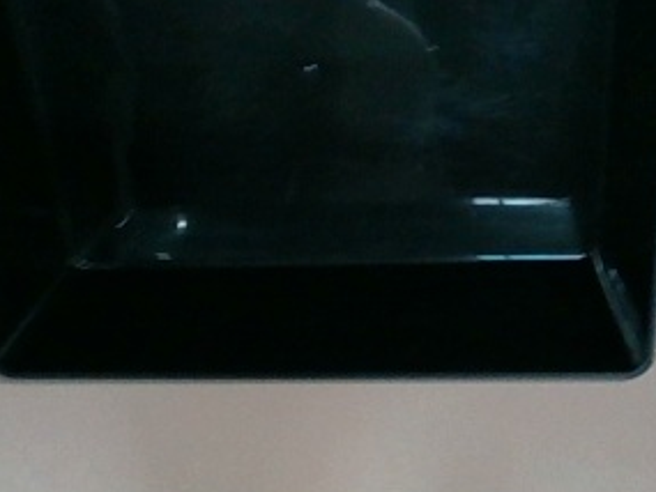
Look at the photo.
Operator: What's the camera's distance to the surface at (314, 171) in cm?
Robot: 49.5 cm
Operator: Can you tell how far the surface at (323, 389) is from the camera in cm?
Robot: 56.0 cm
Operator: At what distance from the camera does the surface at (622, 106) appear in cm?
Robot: 43.4 cm
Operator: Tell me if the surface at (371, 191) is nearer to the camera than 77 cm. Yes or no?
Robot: Yes
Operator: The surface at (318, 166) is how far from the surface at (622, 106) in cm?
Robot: 16.3 cm
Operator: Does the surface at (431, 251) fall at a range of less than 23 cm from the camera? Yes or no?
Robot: No
